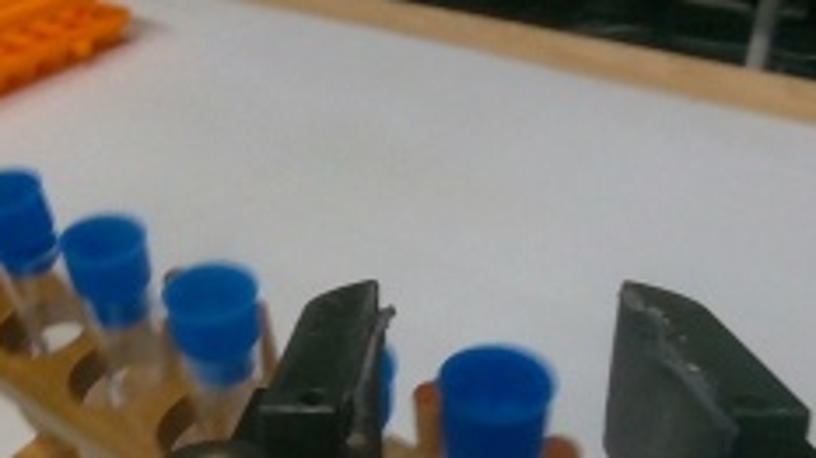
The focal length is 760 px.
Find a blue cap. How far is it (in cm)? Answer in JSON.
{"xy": [5, 201], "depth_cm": 15.3}
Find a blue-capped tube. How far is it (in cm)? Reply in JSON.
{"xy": [208, 295], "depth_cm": 13.4}
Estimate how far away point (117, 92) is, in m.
0.479
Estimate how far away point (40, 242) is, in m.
0.160
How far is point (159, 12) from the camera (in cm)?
58.5
